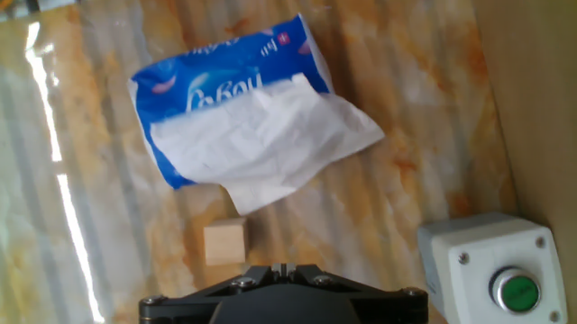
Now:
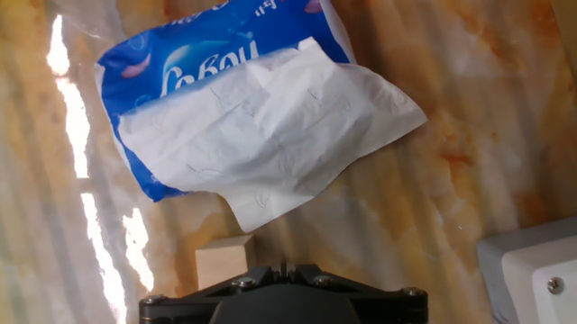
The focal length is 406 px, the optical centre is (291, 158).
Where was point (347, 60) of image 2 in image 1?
[327, 91]
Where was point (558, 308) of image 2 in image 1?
[465, 274]
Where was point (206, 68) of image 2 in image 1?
[222, 92]
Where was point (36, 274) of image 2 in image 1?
[67, 244]
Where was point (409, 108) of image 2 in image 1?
[372, 128]
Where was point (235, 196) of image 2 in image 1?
[235, 187]
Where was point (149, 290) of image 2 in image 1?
[161, 257]
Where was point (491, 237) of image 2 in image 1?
[428, 224]
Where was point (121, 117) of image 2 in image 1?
[152, 124]
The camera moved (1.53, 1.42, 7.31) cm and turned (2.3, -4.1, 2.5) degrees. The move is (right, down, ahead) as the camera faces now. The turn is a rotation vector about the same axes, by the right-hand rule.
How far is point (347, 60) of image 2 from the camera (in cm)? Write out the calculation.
In image 1: (327, 91)
Lens distortion: small
Without the rotation = (327, 91) rotated by (-2.3, 4.1, -2.5) degrees = (354, 105)
Parallax in y = 105 - 60 = 45 px
Pixels from centre = 105 - 158 = -53 px
Depth = (focal length * move down - pixels from centre * move ahead) / parallax = (406 * 1.42 - (-53) * 7.31) / 45 = (576.52 - (-387.43)) / 45 = 963.95 / 45 = 21.4 cm
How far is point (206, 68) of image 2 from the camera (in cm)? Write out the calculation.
In image 1: (222, 92)
Lens distortion: small
Without the rotation = (222, 92) rotated by (-2.3, 4.1, -2.5) degrees = (249, 112)
Parallax in y = 112 - 68 = 44 px
Pixels from centre = 112 - 158 = -46 px
Depth = (focal length * move down - pixels from centre * move ahead) / parallax = (406 * 1.42 - (-46) * 7.31) / 44 = (576.52 - (-336.26)) / 44 = 912.78 / 44 = 20.7 cm
